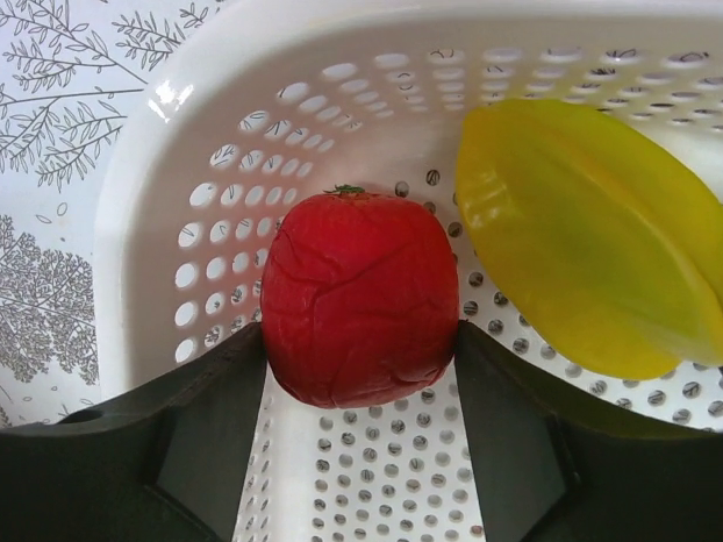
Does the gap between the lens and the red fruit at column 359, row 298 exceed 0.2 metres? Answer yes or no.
no
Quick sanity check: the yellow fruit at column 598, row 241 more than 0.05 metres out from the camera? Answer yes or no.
yes
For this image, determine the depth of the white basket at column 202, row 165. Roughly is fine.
0.11 metres
